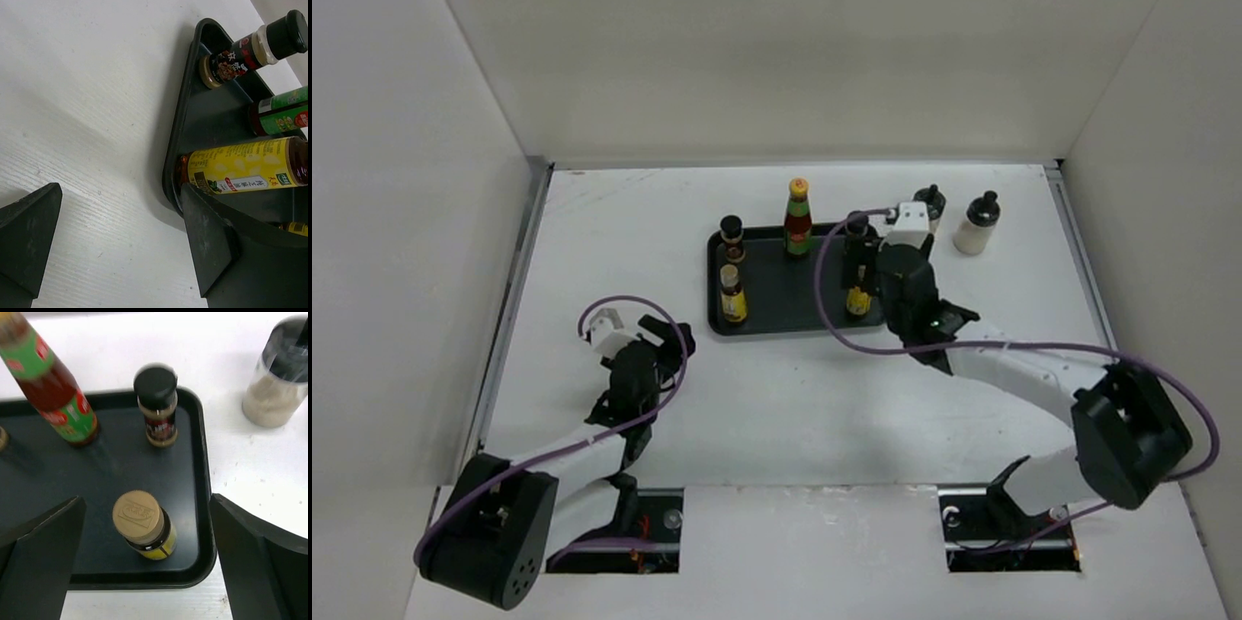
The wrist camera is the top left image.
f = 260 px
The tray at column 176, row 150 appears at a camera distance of 9.1 inches.
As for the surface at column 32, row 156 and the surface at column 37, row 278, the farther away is the surface at column 32, row 156.
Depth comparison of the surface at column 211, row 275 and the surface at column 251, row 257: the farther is the surface at column 211, row 275.
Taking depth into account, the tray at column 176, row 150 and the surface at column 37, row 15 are 5.9 inches apart.
